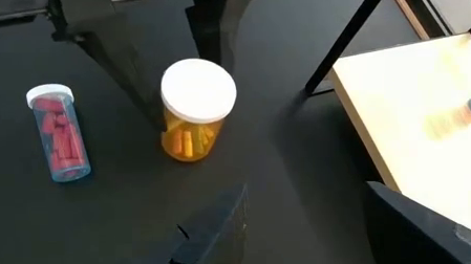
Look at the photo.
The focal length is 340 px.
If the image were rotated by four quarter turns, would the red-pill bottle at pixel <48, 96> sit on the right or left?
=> left
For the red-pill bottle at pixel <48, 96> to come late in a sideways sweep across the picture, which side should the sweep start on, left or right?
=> right
